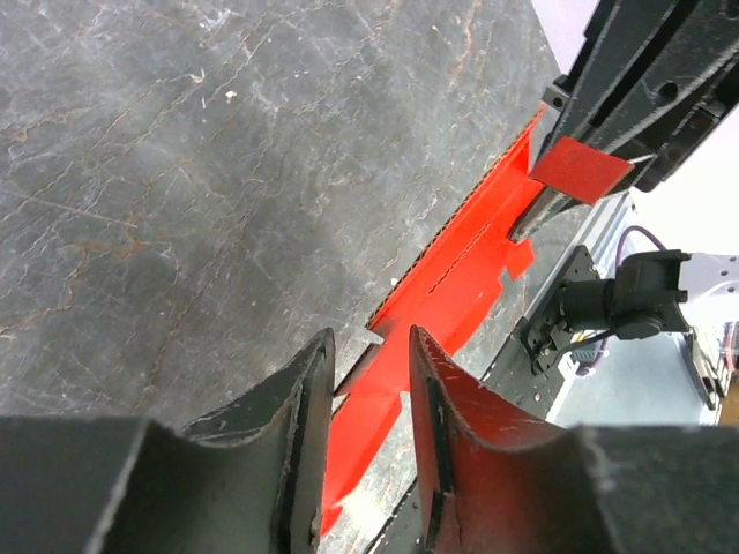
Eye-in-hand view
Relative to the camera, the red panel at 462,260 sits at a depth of 6.7 inches.
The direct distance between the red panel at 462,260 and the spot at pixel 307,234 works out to 8.4 inches.
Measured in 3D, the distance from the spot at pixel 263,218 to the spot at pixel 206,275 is 2.4 inches.
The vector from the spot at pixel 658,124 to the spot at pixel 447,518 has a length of 8.2 inches.
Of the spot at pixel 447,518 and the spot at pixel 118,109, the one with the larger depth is the spot at pixel 118,109.
